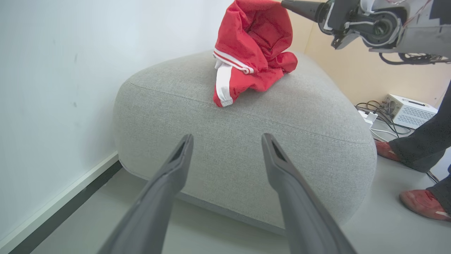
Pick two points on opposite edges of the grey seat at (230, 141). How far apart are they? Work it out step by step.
Actual span ~ 51.7 cm
Opposite edges: (114, 138), (374, 146)
Span in pixels = sqrt((374 - 114)**2 + (146 - 138)**2) = 260 px
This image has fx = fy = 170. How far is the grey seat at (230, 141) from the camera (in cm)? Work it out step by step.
Distance from the camera = focal length * actual span / span in pixels = 170 * 51.7 / 260 = 33.8 cm
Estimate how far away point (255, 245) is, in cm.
40.9
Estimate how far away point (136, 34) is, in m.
0.473
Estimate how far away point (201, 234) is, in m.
0.407
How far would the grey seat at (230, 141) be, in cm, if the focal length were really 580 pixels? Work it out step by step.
Distance from the camera = focal length * actual span / span in pixels = 580 * 51.7 / 260 = 115.3 cm
